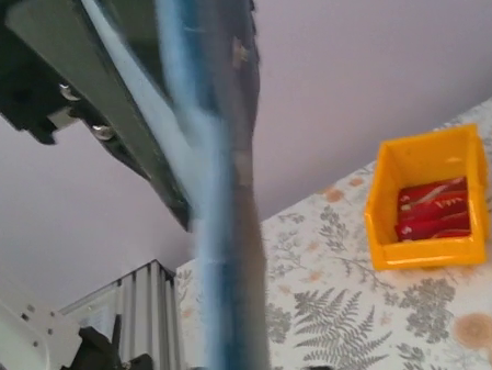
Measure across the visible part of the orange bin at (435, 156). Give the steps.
Real size ~ 12.4 cm
Opposite edges: (367, 200), (484, 193)
Size in the image = sqrt((484 - 367)**2 + (200 - 193)**2) = 117 px
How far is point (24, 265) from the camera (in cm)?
76.9
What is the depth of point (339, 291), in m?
0.574
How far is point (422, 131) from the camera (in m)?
0.776
